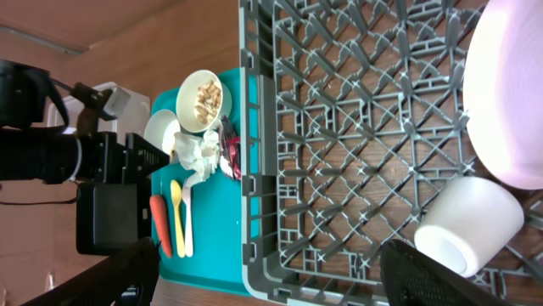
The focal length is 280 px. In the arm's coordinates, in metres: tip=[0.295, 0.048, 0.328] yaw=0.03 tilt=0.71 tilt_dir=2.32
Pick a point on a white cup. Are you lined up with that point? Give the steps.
White cup: pixel (473, 219)
Spot straight below the gripper: (385, 195)
Error right in the image: about 0.087 m
Error up in the image: about -0.013 m
Image right, in the arm's axes = (cos(yaw), sin(yaw)) = (cos(0.03), sin(0.03)) = (1.000, 0.030)
Image up, in the arm's axes = (-sin(yaw), cos(yaw)) = (-0.030, 1.000)
Move = error right * image right + error up * image up = 0.087 * (1.000, 0.030) + (-0.013) * (-0.030, 1.000) = (0.087, -0.010) m
Target = tip + move = (0.295, 0.048) + (0.087, -0.010) = (0.382, 0.038) m
Distance to move = sqrt(0.087^2 + (-0.010)^2) = 0.088 m
Lined up (within 0.02 m)? 0.088 >= 0.02, so no
